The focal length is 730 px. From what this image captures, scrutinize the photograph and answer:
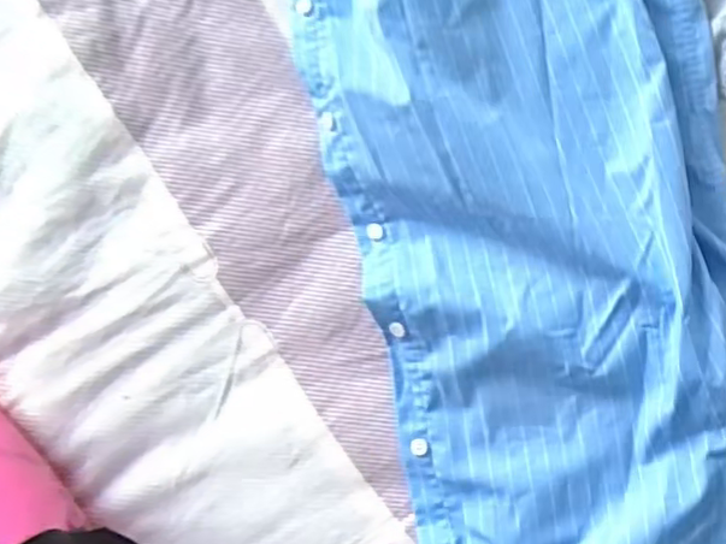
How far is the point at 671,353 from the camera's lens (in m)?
0.447

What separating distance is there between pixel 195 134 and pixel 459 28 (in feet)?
0.660

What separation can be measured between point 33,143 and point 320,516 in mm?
320

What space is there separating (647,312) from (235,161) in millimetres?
305

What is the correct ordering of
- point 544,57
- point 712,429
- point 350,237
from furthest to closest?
point 350,237 > point 544,57 > point 712,429

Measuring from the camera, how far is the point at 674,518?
0.440 m

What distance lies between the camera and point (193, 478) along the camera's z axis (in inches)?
21.84

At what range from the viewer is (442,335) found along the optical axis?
1.618 feet

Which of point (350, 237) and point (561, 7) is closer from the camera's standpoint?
point (561, 7)

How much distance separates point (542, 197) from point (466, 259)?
0.073 metres

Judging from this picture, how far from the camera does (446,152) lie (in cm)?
48.1

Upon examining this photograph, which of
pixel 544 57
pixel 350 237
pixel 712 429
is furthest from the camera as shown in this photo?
pixel 350 237

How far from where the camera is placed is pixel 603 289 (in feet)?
1.529

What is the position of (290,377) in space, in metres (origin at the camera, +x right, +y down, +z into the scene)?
(-0.044, 0.074, 0.542)

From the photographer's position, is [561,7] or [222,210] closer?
[561,7]

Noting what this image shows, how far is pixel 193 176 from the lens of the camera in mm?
559

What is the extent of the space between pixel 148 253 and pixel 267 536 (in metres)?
0.214

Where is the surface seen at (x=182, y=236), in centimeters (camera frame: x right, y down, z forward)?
(-11.6, -2.4, 55.9)

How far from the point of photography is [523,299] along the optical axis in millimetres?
481

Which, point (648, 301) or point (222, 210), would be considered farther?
point (222, 210)

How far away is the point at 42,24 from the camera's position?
577 mm

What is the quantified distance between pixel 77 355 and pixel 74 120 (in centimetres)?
16.1

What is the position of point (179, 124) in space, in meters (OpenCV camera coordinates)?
(-0.118, -0.102, 0.565)
